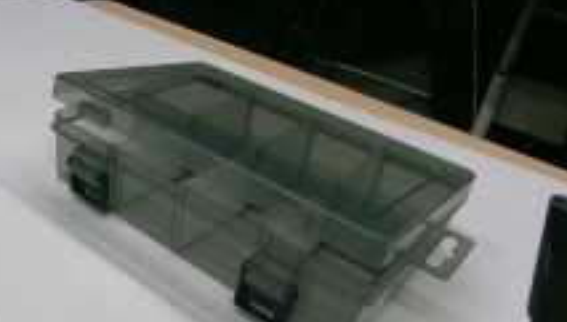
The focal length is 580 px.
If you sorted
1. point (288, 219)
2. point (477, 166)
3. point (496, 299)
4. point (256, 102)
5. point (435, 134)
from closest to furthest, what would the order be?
point (288, 219)
point (496, 299)
point (256, 102)
point (477, 166)
point (435, 134)

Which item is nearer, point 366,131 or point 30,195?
point 30,195

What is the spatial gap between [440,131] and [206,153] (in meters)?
0.365

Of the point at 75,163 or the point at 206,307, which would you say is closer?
the point at 206,307

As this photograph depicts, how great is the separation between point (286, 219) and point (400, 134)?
26.9cm

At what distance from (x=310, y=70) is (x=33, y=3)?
5.121 feet

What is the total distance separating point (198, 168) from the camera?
0.261 meters

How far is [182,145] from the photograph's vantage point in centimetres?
26.3

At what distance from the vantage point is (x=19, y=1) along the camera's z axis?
2.015 feet

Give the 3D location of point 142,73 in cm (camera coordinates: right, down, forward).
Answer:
(-8.7, -5.4, 34.8)

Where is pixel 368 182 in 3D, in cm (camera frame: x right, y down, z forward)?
(4.7, 1.2, 34.1)

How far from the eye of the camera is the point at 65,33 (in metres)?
0.554

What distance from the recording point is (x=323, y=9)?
205.4cm

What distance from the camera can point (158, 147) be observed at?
0.888 ft

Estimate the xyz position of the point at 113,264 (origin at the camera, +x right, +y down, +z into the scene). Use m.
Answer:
(-0.083, 0.050, 0.271)

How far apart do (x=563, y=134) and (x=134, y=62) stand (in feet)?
4.693

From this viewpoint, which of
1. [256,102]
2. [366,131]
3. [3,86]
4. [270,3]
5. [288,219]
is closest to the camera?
[288,219]

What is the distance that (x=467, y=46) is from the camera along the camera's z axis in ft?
6.341

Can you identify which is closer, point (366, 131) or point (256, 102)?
point (366, 131)

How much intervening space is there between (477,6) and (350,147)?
5.374 feet

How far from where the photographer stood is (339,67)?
94.21 inches

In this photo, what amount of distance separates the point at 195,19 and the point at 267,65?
1.240 meters

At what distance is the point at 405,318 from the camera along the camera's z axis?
0.286 m
